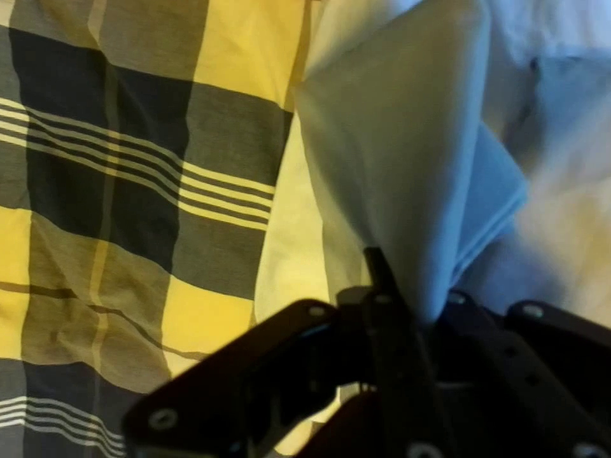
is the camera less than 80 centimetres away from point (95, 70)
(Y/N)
Y
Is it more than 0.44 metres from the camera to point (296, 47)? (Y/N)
N
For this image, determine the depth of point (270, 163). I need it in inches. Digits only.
13.5
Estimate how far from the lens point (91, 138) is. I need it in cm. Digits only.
38.2
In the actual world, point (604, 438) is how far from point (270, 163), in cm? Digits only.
29.3
